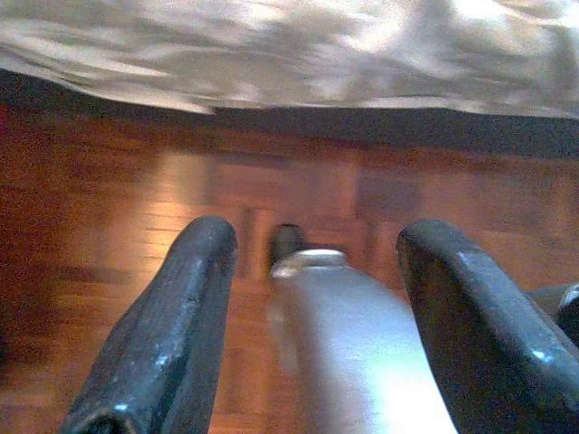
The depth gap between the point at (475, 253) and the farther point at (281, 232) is 23.1 in.
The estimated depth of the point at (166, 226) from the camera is 25.4 in.
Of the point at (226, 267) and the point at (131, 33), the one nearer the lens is the point at (226, 267).
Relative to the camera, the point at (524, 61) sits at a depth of 12.6 in.
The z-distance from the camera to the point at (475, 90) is 14.3 in.
